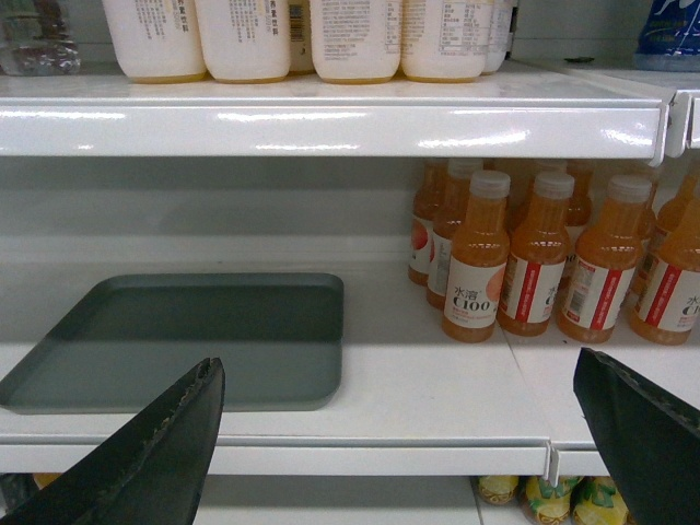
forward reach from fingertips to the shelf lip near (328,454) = 7.0 inches
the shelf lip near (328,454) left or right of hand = left
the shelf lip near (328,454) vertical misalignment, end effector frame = down by 10.4 inches
